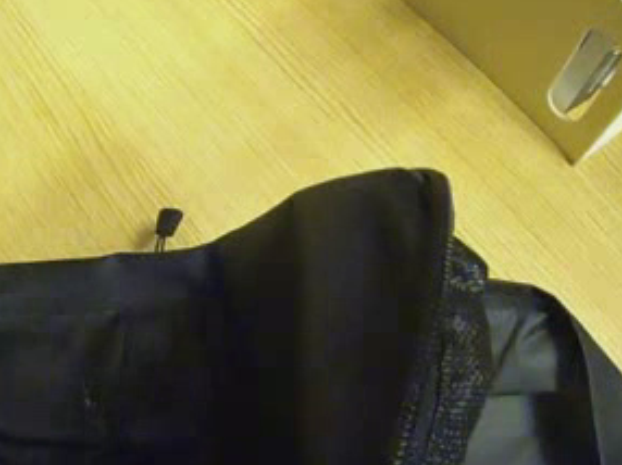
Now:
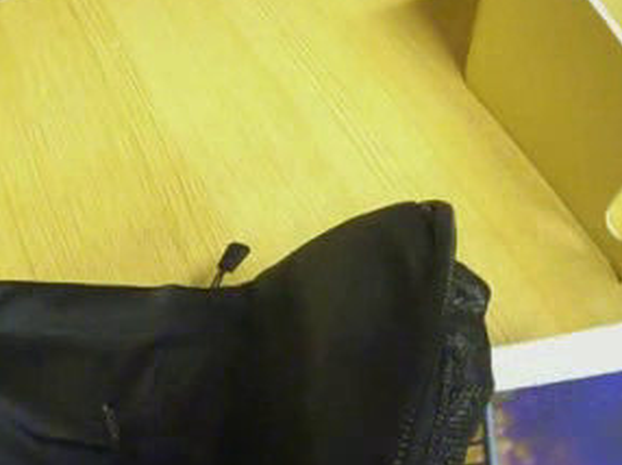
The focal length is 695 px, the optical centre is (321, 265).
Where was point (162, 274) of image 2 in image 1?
[87, 227]
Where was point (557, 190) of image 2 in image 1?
[492, 76]
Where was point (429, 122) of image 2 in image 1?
[345, 22]
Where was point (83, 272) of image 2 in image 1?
[4, 237]
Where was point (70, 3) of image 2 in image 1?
out of view
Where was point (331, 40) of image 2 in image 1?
out of view
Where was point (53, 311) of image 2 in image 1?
out of view
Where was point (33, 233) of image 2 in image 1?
out of view
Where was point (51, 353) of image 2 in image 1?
out of view
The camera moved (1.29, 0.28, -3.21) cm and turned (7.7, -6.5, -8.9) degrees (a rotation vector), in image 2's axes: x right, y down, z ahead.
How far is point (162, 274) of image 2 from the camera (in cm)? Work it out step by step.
Same point in image 1: (87, 227)
Lens distortion: too large to triangulate
Depth by eye: about 43.2 cm
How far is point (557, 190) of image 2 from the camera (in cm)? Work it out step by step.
Same point in image 1: (492, 76)
Lens distortion: too large to triangulate
Depth by eye: about 46.9 cm
